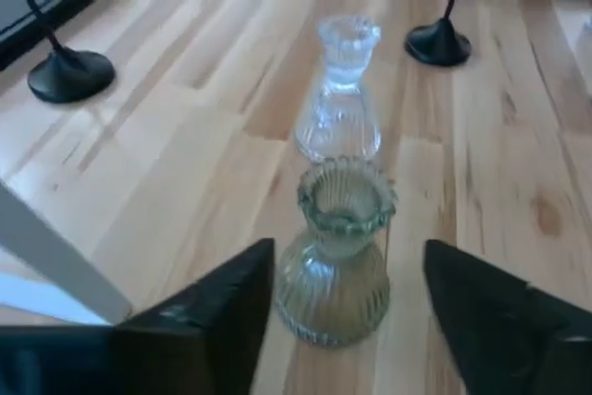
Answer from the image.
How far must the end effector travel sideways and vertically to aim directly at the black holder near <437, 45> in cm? 11.1 cm to the right / 8.1 cm up
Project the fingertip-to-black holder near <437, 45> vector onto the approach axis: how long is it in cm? 30.0 cm
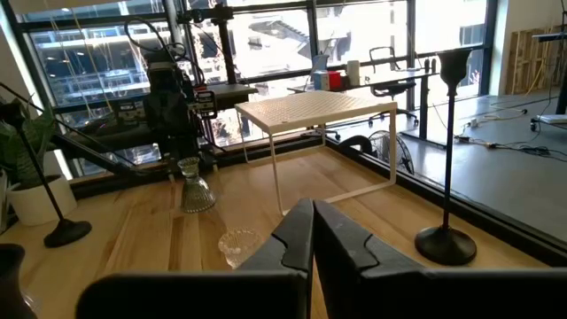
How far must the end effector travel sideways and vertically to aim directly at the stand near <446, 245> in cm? 17.9 cm to the right / 16.2 cm down
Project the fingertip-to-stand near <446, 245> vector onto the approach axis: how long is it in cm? 19.2 cm
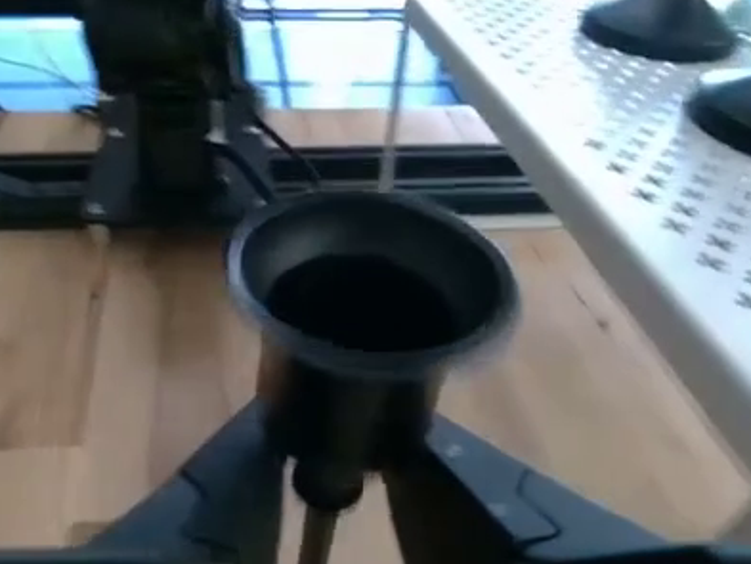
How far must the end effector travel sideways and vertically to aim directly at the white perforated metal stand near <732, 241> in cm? 10.7 cm to the right / 1.5 cm up
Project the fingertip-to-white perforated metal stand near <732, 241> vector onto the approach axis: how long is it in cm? 6.2 cm
